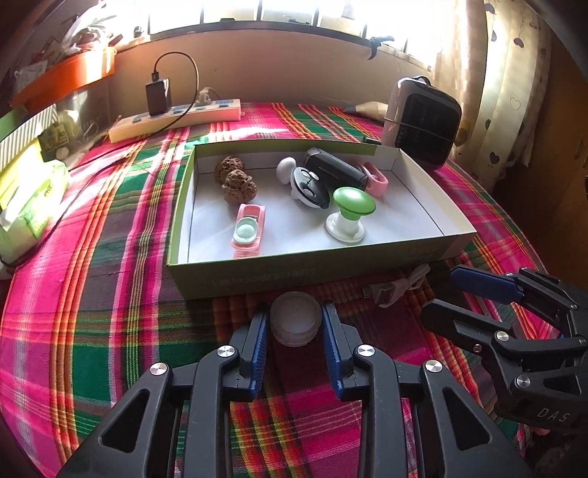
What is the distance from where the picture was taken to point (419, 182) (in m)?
0.22

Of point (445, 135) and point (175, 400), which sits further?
point (445, 135)

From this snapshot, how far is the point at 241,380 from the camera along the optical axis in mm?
68

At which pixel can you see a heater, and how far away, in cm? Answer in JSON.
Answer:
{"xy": [420, 121], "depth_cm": 24.2}

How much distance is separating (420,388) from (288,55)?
0.62 m

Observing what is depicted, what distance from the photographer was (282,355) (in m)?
0.12

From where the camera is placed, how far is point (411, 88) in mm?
214

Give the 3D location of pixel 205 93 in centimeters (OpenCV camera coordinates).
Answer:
(-16.1, -28.3, 31.7)

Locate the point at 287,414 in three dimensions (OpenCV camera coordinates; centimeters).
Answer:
(-0.3, 8.4, 9.4)

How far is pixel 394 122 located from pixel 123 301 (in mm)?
359

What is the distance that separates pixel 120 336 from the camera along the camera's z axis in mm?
103

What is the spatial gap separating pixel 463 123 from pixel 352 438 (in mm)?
597

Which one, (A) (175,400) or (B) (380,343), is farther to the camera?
(B) (380,343)

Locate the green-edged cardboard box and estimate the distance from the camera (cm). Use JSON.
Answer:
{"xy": [312, 274], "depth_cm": 13.4}

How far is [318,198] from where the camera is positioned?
7.21 inches

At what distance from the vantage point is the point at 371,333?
0.420ft

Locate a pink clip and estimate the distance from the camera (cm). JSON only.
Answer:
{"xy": [376, 180], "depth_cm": 20.9}

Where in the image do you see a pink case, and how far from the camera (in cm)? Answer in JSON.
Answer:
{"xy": [247, 232], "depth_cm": 13.7}

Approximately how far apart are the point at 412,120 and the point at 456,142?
11.03 inches

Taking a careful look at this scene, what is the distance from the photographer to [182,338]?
112 mm

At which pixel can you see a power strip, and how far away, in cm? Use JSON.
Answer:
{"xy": [208, 114], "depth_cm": 31.2}

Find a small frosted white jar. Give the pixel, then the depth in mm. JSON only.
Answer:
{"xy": [296, 324], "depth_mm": 108}
